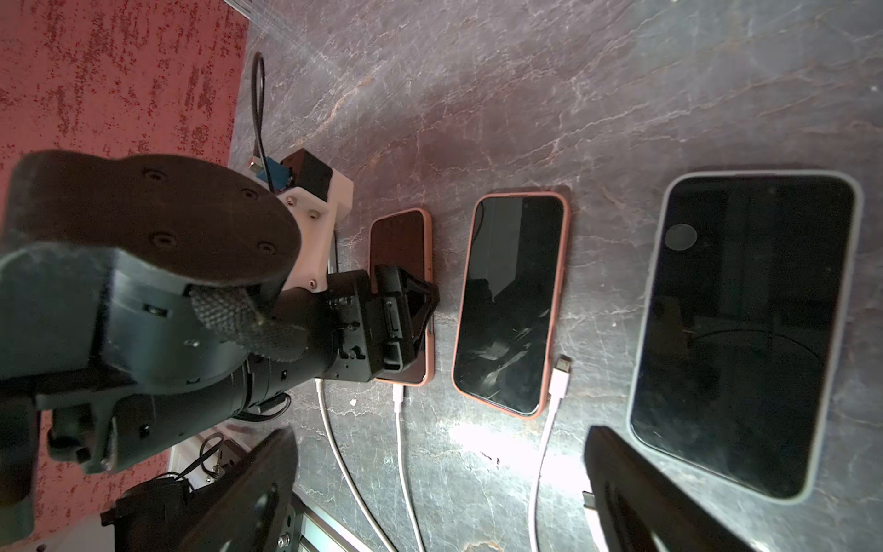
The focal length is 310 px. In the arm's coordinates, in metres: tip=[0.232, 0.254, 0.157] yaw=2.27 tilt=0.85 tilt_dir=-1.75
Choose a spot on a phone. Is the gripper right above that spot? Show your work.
Phone: at (513, 278)
Going straight down, the gripper lands at: (561, 381)
Gap right in the picture ≈ -0.029 m
Gap up in the picture ≈ 0.066 m
Picture right, in the arm's axes = (cos(yaw), sin(yaw)) = (cos(2.27), sin(2.27)) = (-0.644, 0.765)
Picture up, in the arm's axes = (-sin(yaw), cos(yaw)) = (-0.765, -0.644)
Move = gap right × picture right + gap up × picture up = -0.029 × (-0.644, 0.765) + 0.066 × (-0.765, -0.644) = (-0.032, -0.065) m
New position = tip + move = (0.232, 0.254) + (-0.032, -0.065) = (0.200, 0.189) m
Length of the move = √((-0.032)² + (-0.065)²) = 0.072 m
Lined up (within 0.02 m)? 0.072 ≥ 0.02, so no
